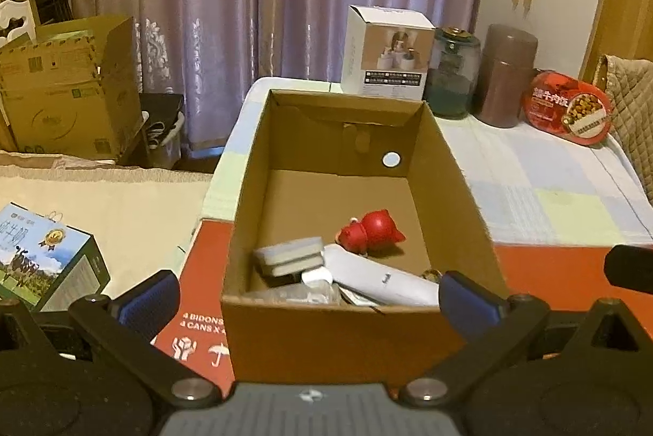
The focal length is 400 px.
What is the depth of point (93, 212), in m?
0.883
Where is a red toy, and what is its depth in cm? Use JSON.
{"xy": [372, 233], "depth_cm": 45.1}
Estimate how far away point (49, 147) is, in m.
1.077
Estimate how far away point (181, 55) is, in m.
1.704
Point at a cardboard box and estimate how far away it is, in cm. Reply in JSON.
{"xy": [316, 171], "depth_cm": 58.8}
